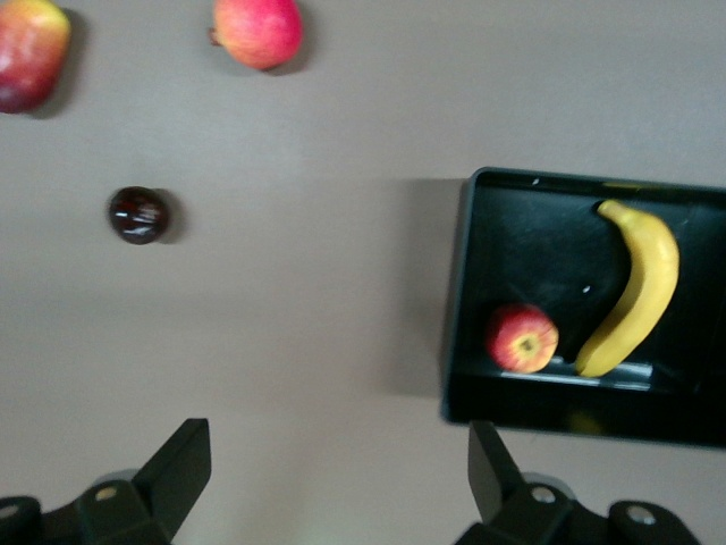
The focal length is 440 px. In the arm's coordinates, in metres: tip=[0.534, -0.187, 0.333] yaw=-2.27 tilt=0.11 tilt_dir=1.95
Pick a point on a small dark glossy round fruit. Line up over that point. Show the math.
Small dark glossy round fruit: pixel (137, 209)
Spot straight below the gripper: (373, 276)
Gap right in the image: about -0.236 m
Gap up in the image: about 0.082 m
Image right, in the arm's axes = (cos(yaw), sin(yaw)) = (cos(-2.27), sin(-2.27)) = (-0.644, -0.765)
Image up, in the arm's axes = (-sin(yaw), cos(yaw)) = (0.765, -0.644)
Move = gap right * image right + gap up * image up = -0.236 * (-0.644, -0.765) + 0.082 * (0.765, -0.644) = (0.215, 0.128) m
New position = tip + move = (0.534, -0.187) + (0.215, 0.128) = (0.749, -0.059) m
Distance to move = sqrt(0.215^2 + 0.128^2) = 0.250 m
Lined up to begin with (within 0.02 m)? 0.250 >= 0.02, so no
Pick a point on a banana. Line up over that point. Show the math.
Banana: pixel (649, 239)
Spot straight below the gripper: (373, 276)
Gap right in the image: about 0.280 m
Gap up in the image: about 0.042 m
Image right, in the arm's axes = (cos(yaw), sin(yaw)) = (cos(-2.27), sin(-2.27)) = (-0.644, -0.765)
Image up, in the arm's axes = (-sin(yaw), cos(yaw)) = (0.765, -0.644)
Move = gap right * image right + gap up * image up = 0.280 * (-0.644, -0.765) + 0.042 * (0.765, -0.644) = (-0.148, -0.241) m
New position = tip + move = (0.534, -0.187) + (-0.148, -0.241) = (0.386, -0.428) m
Distance to move = sqrt((-0.148)^2 + (-0.241)^2) = 0.283 m
Lined up to begin with (within 0.02 m)? 0.283 >= 0.02, so no
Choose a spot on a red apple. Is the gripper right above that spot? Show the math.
Red apple: pixel (520, 335)
Spot straight below the gripper: (373, 276)
Gap right in the image: about 0.147 m
Gap up in the image: about -0.049 m
Image right, in the arm's axes = (cos(yaw), sin(yaw)) = (cos(-2.27), sin(-2.27)) = (-0.644, -0.765)
Image up, in the arm's axes = (-sin(yaw), cos(yaw)) = (0.765, -0.644)
Move = gap right * image right + gap up * image up = 0.147 * (-0.644, -0.765) + (-0.049) * (0.765, -0.644) = (-0.132, -0.081) m
New position = tip + move = (0.534, -0.187) + (-0.132, -0.081) = (0.402, -0.268) m
Distance to move = sqrt((-0.132)^2 + (-0.081)^2) = 0.155 m
Lined up (within 0.02 m)? 0.155 >= 0.02, so no
